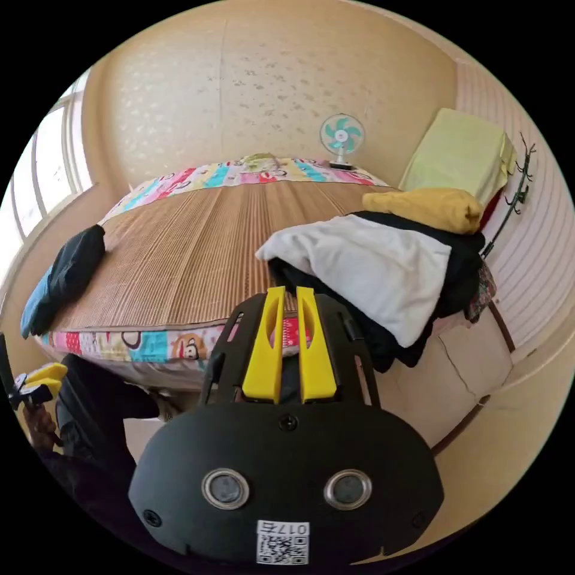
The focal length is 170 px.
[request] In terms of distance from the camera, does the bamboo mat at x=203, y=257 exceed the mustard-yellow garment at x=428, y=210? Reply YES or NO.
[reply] YES.
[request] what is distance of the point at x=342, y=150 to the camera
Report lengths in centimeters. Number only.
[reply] 112.6
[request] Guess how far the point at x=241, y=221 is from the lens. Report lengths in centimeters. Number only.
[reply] 56.2
